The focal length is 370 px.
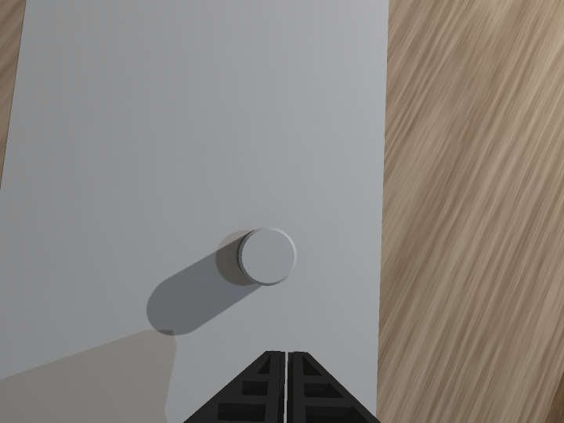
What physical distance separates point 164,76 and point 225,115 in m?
0.040

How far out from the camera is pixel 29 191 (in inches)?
7.56

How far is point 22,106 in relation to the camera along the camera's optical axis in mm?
195

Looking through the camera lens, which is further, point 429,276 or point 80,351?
point 429,276

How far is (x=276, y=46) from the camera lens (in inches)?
8.78

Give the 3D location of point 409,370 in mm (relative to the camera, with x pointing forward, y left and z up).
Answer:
(220, -76, -95)

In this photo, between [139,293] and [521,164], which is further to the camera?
[521,164]

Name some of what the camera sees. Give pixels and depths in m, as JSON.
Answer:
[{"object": "cylinder", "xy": [266, 256], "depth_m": 0.184}]

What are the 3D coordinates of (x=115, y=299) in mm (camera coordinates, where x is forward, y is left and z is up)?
(195, 88, -47)

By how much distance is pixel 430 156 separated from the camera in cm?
23.5

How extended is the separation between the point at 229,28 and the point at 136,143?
88 mm

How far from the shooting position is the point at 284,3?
0.227m

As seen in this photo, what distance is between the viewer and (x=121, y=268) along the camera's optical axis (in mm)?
197

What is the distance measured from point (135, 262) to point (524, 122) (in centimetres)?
26.3

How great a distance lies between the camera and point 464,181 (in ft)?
0.779

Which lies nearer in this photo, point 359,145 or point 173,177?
point 173,177

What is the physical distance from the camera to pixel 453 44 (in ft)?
0.805

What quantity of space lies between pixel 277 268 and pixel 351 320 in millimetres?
64
